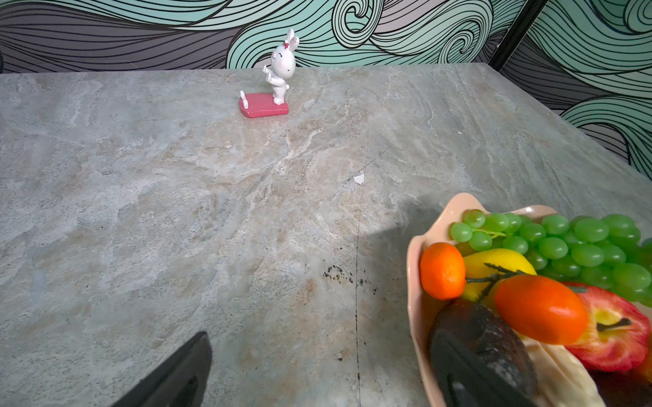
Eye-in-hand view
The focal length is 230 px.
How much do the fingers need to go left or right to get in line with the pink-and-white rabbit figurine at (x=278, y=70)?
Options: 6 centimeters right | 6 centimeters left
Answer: 6 centimeters left
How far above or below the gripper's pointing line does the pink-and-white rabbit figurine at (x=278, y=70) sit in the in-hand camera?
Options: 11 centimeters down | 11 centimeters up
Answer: 11 centimeters up
